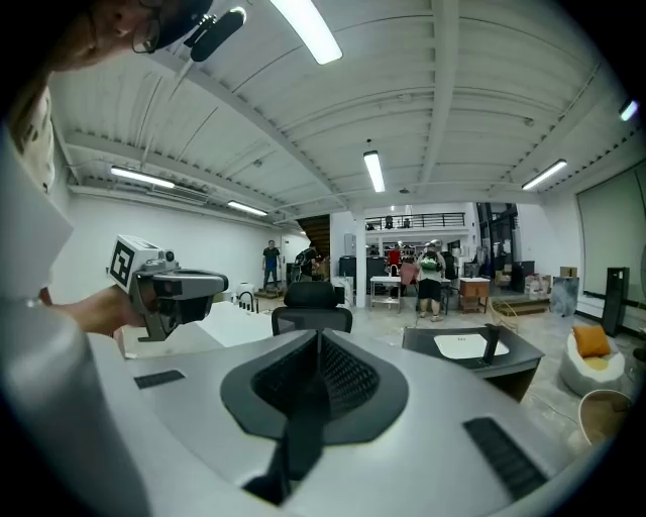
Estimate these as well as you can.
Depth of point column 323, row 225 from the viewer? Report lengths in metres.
around 5.183 metres

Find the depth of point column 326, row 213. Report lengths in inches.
around 175.5 inches

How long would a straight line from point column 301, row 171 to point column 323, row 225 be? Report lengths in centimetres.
around 260.1 centimetres

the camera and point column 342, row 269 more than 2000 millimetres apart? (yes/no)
yes

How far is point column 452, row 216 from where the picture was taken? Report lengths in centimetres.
around 684.8 centimetres

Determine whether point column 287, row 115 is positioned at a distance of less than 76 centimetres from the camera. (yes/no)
no

